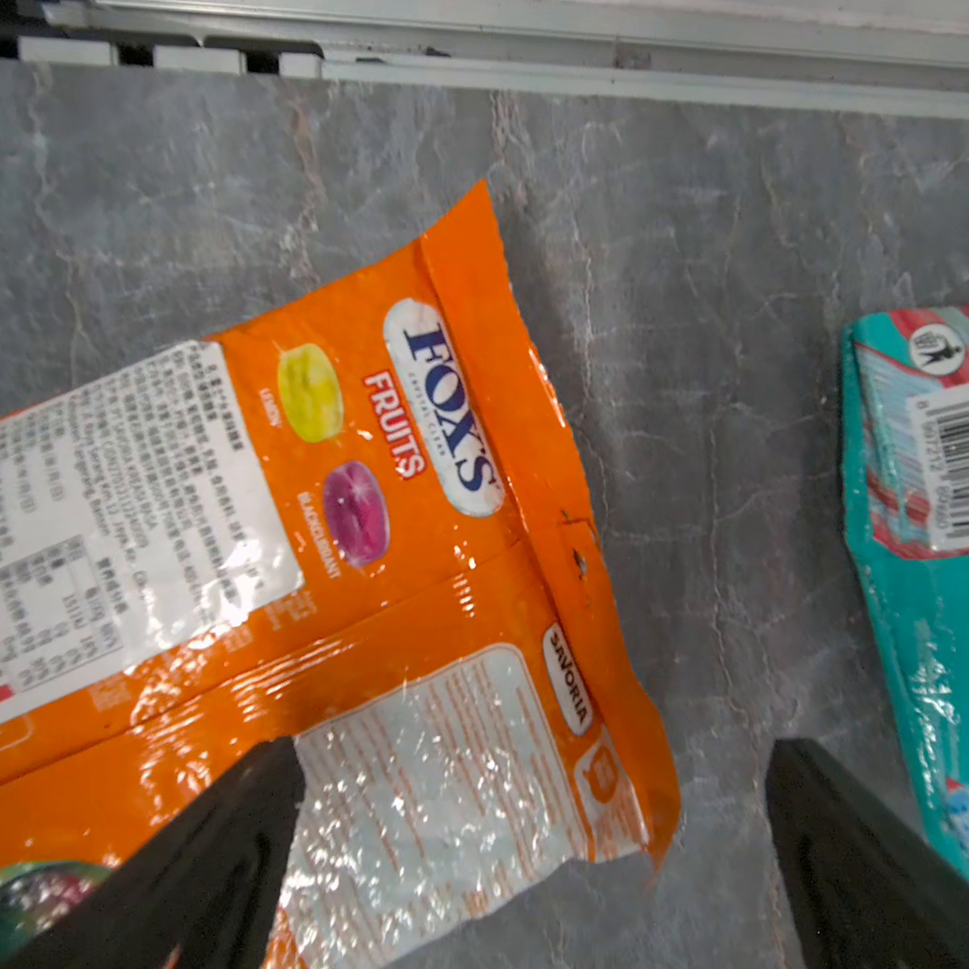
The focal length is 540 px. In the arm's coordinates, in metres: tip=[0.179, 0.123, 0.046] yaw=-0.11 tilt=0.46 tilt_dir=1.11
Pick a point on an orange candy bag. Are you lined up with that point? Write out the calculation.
Orange candy bag: pixel (276, 536)
Where the gripper would land: (511, 734)
Error right in the picture: about -0.044 m
Error up in the picture: about 0.039 m
Picture right, in the arm's axes = (cos(yaw), sin(yaw)) = (cos(-0.11), sin(-0.11)) = (0.994, -0.110)
Picture up, in the arm's axes = (-sin(yaw), cos(yaw)) = (0.110, 0.994)
Move = error right * picture right + error up * picture up = -0.044 * (0.994, -0.110) + 0.039 * (0.110, 0.994) = (-0.039, 0.044) m
New position = tip + move = (0.179, 0.123) + (-0.039, 0.044) = (0.140, 0.167) m
Length of the move = sqrt((-0.039)^2 + 0.044^2) = 0.059 m
Lined up (within 0.02 m)? 0.059 >= 0.02, so no
